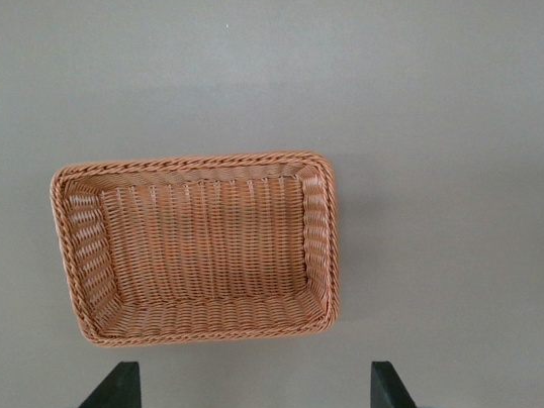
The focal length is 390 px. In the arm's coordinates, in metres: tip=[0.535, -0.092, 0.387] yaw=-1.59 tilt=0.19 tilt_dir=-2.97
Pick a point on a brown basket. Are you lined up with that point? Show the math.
Brown basket: at (195, 247)
Going straight down, the gripper lands at: (263, 193)
Error right in the image ≈ -0.098 m
Error up in the image ≈ -0.076 m
Image right, in the arm's axes = (cos(yaw), sin(yaw)) = (cos(-1.59), sin(-1.59)) = (-0.019, -1.000)
Image up, in the arm's axes = (-sin(yaw), cos(yaw)) = (1.000, -0.019)
Move = error right × image right + error up × image up = -0.098 × (-0.019, -1.000) + (-0.076) × (1.000, -0.019) = (-0.074, 0.099) m
Target = tip + move = (0.535, -0.092) + (-0.074, 0.099) = (0.461, 0.007) m
Length of the move = √((-0.074)² + 0.099²) = 0.124 m
Lined up (within 0.02 m)? 0.124 ≥ 0.02, so no
